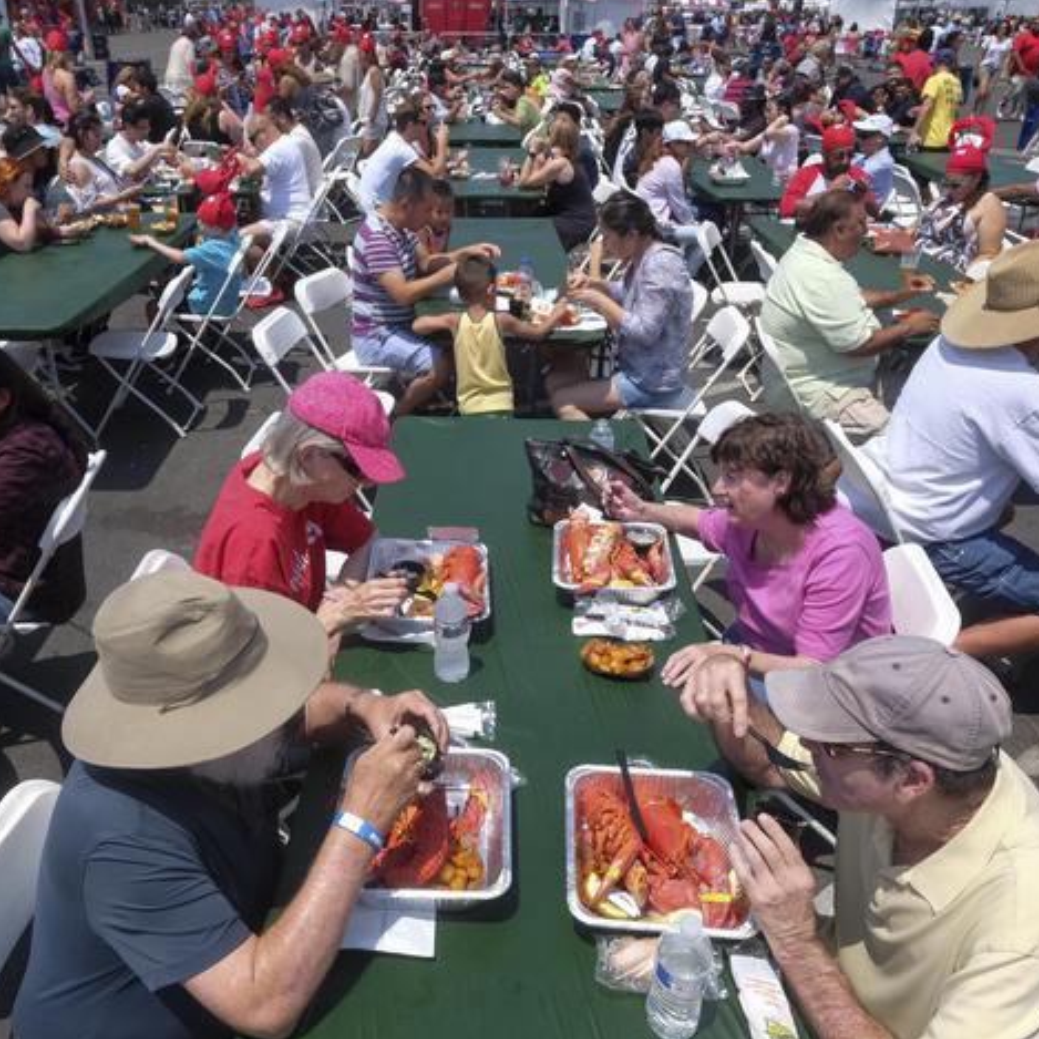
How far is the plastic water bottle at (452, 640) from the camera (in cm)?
275.7
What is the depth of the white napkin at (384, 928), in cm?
201.4
